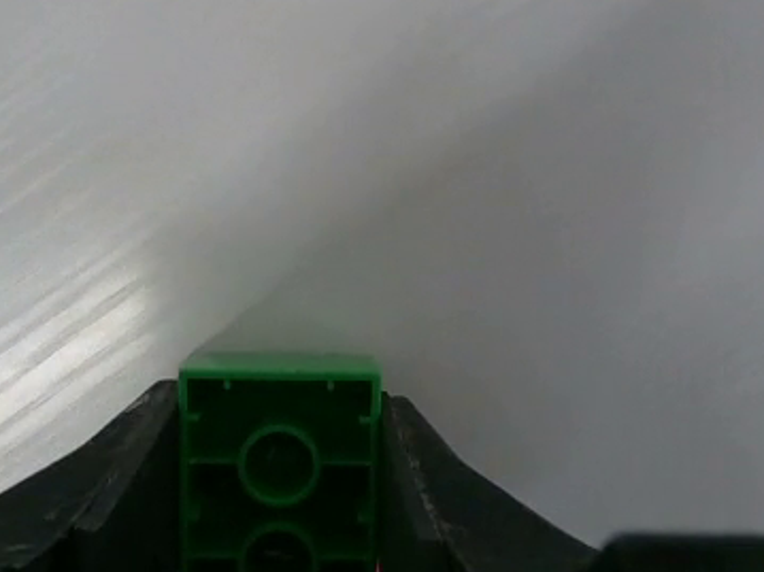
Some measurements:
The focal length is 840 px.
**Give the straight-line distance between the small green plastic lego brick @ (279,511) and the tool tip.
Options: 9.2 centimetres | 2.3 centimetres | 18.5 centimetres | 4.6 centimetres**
2.3 centimetres

